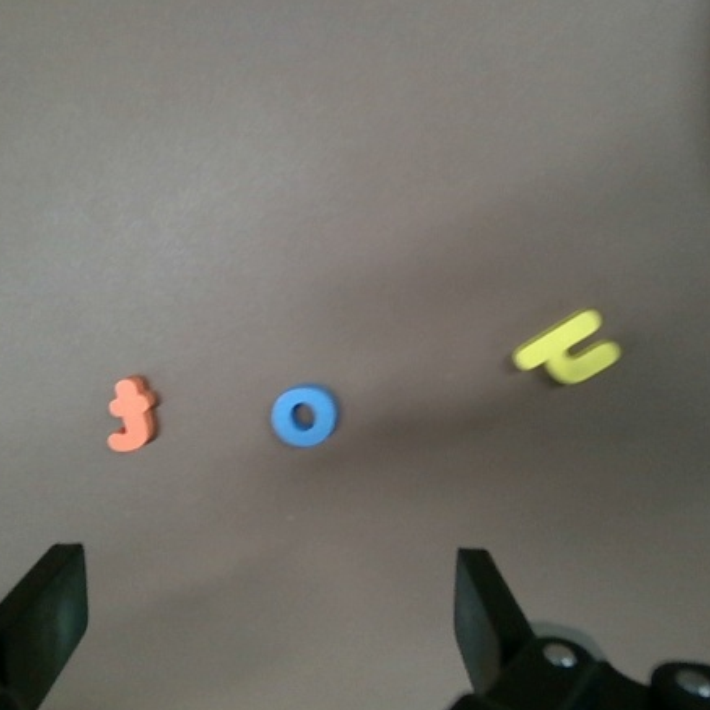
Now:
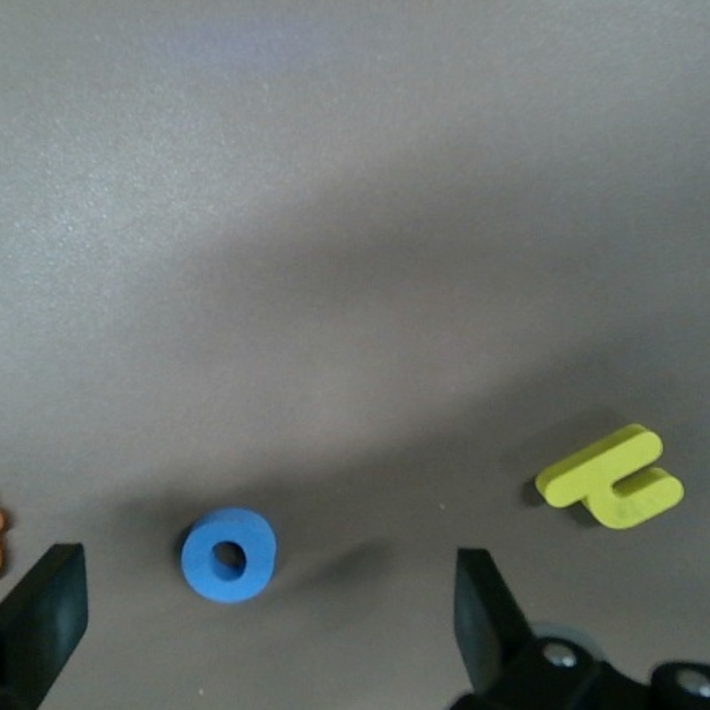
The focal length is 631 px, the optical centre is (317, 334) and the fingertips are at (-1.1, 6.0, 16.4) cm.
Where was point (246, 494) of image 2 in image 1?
[314, 374]
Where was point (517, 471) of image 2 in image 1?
[499, 347]
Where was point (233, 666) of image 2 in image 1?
[310, 495]
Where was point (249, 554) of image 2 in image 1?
[317, 412]
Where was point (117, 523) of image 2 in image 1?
[229, 397]
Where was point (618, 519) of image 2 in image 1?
[571, 375]
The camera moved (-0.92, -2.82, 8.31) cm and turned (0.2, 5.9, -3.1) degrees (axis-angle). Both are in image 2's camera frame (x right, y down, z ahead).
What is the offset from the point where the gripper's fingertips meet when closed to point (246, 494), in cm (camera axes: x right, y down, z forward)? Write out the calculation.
Match in image 1: (314, 374)
Lens distortion: small
Without the rotation = (314, 374) rotated by (-0.2, -5.9, 3.1) degrees = (247, 374)
Parallax in y = 374 - 494 = -120 px
Pixels from centre = 374 - 334 = 40 px
Depth = (focal length * move down - pixels from centre * move ahead) / parallax = (631 * (-2.82) - 40 * 8.31) / (-120) = (-1779.42 - 332.4) / (-120) = -2111.82 / (-120) = 17.6 cm
Right of the camera = (x - centre x) * depth / focal length = (246 - 317) * 17.6 / 631 = -2.0 cm
Down from the camera = (y - centre y) * depth / focal length = (494 - 334) * 17.6 / 631 = 4.5 cm
From the fingertips = (right, down, depth) - fingertips = (-2.0, 4.5, 17.6) - (-1.1, 6.0, 16.4) = (-0.9, -1.5, 1.2) cm
If I closed now, would that point be between the fingertips? maybe
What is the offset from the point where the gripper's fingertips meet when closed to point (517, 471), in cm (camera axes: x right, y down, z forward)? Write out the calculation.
Match in image 1: (499, 347)
Lens distortion: small
Without the rotation = (499, 347) rotated by (-0.2, -5.9, 3.1) degrees = (429, 357)
Parallax in y = 357 - 471 = -114 px
Pixels from centre = 357 - 334 = 23 px
Depth = (focal length * move down - pixels from centre * move ahead) / parallax = (631 * (-2.82) - 23 * 8.31) / (-114) = (-1779.42 - 191.13) / (-114) = -1970.55 / (-114) = 17.3 cm
Right of the camera = (x - centre x) * depth / focal length = (517 - 317) * 17.3 / 631 = 5.5 cm
Down from the camera = (y - centre y) * depth / focal length = (471 - 334) * 17.3 / 631 = 3.8 cm
From the fingertips = (right, down, depth) - fingertips = (5.5, 3.8, 17.3) - (-1.1, 6.0, 16.4) = (6.6, -2.2, 0.9) cm
If I closed now, would that point be between the fingertips? no
